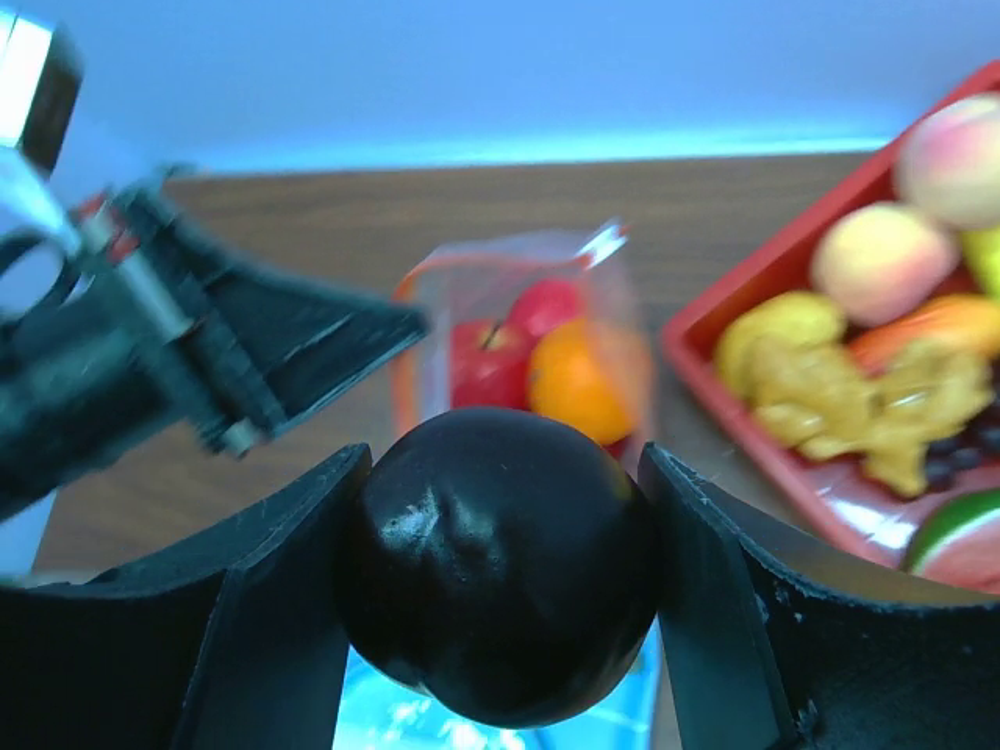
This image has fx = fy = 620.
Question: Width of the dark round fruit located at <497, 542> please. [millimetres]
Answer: 60 millimetres

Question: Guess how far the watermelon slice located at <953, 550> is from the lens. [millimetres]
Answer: 359 millimetres

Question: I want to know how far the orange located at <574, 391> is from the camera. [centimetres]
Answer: 34.7 centimetres

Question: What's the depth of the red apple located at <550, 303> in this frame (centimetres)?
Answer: 43.9 centimetres

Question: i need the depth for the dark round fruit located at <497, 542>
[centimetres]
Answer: 10.4 centimetres

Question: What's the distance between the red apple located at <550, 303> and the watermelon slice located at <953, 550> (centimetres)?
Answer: 29.2 centimetres

